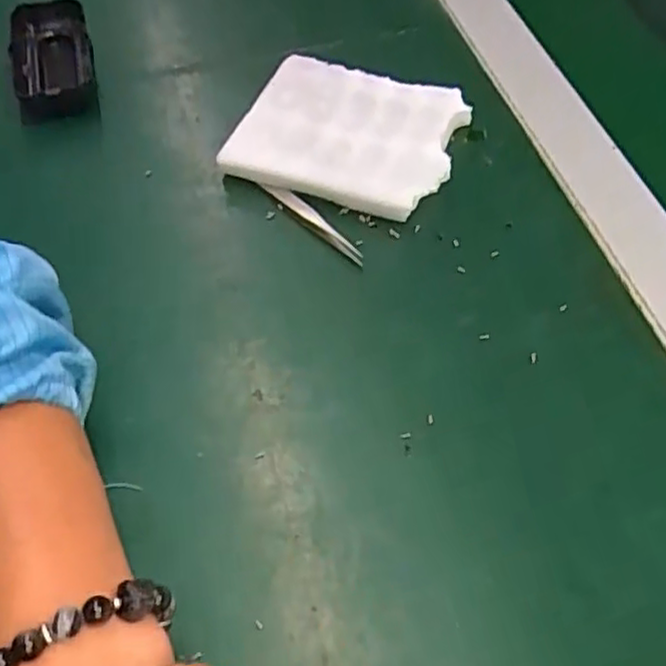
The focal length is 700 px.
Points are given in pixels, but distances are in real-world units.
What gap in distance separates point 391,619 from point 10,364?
0.189m

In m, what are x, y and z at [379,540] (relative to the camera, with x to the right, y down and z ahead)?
(0.021, 0.094, 0.318)

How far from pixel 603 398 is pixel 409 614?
0.478 ft

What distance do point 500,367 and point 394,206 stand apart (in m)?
0.116

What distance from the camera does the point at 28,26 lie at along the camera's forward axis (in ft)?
1.773

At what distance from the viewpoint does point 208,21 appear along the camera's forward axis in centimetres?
78.9

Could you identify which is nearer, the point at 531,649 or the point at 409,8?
the point at 531,649

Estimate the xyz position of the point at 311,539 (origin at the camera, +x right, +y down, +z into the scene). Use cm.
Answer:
(-1.0, 9.4, 31.8)

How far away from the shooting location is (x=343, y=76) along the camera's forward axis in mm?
483

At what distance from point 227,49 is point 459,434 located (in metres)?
0.647

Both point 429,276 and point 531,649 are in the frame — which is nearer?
point 531,649

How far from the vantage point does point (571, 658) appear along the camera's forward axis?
284 millimetres

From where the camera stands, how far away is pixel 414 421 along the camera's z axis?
35.0cm

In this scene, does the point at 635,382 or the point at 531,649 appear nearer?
the point at 531,649

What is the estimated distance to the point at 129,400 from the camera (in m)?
0.364

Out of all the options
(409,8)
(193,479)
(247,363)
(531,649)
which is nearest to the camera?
(531,649)

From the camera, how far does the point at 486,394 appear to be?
0.360 metres

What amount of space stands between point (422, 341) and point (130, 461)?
0.163 m

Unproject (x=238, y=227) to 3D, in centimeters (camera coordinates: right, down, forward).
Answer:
(-5.7, -6.3, 42.6)

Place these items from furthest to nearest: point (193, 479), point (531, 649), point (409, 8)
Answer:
point (409, 8) → point (193, 479) → point (531, 649)

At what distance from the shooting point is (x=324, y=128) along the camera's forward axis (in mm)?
454

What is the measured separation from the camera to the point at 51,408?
28.1cm

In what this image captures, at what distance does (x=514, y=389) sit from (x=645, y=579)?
105 mm
